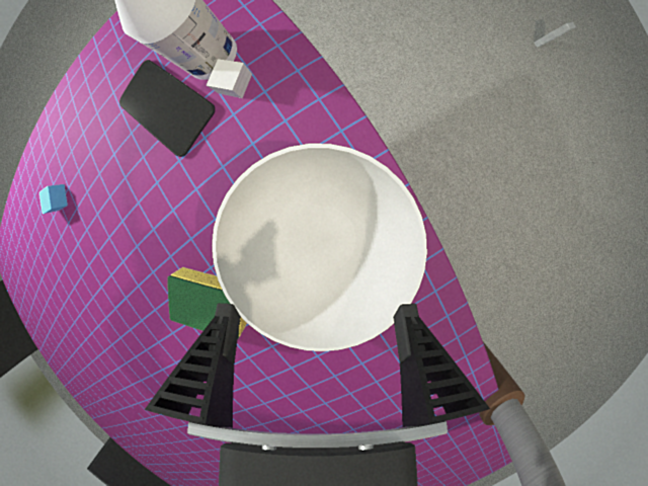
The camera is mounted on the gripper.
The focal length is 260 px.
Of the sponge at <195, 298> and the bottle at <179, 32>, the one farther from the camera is the sponge.
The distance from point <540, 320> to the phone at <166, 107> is 205.8 cm.
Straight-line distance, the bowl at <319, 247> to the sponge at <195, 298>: 14.9 cm.
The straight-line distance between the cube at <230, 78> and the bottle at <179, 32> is 7.6 cm.
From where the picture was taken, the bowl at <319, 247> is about 27.6 cm away.
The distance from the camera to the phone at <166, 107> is 24.0 cm.
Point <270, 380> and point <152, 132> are 35.8 cm apart.
